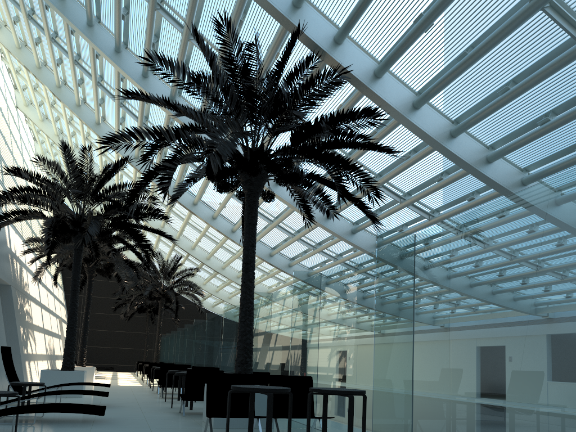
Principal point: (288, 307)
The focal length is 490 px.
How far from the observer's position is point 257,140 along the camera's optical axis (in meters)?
8.56

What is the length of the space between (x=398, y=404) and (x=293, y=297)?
324 cm

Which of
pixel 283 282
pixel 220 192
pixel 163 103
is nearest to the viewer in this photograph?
pixel 163 103

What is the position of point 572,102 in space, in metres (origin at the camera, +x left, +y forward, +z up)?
(-4.83, 8.33, 3.48)

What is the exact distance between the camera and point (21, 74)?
21.4 m

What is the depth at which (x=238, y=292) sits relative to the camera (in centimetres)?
3028

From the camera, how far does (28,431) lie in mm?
6566

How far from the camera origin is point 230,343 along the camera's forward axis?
13628 millimetres

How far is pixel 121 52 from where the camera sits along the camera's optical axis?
45.3 feet

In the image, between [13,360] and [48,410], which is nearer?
[48,410]

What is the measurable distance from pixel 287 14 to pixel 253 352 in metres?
6.65

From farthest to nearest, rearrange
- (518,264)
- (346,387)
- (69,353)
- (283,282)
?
(283,282)
(69,353)
(346,387)
(518,264)

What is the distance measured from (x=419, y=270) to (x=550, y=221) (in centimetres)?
182

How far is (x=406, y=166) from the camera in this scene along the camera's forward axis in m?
11.3

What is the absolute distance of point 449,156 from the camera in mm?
9854

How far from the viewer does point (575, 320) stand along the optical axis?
12.1 ft

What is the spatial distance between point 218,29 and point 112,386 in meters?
13.2

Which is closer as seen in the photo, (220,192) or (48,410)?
(48,410)

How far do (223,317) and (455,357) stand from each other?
12.0 meters

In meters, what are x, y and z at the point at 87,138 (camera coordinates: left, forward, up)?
(9.05, 22.13, 7.61)

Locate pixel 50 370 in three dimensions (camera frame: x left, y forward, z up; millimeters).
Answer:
(5854, 12108, -1559)

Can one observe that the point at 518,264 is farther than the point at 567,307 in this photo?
Yes

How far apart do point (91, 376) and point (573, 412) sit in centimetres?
1719
